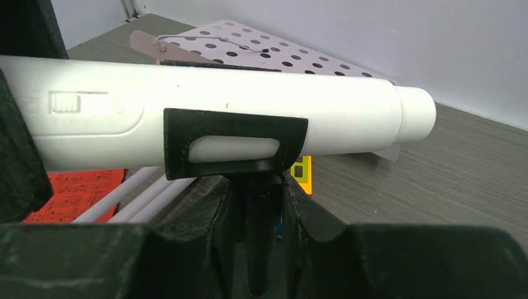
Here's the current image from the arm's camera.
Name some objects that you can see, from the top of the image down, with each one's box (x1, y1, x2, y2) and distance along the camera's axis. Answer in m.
white perforated metal sheet: [164, 20, 400, 161], 0.490 m
white plastic tube: [0, 56, 436, 171], 0.068 m
white plastic tube: [72, 167, 160, 223], 0.264 m
white plastic tube: [108, 175, 173, 223], 0.262 m
white plastic tube: [128, 178, 196, 223], 0.265 m

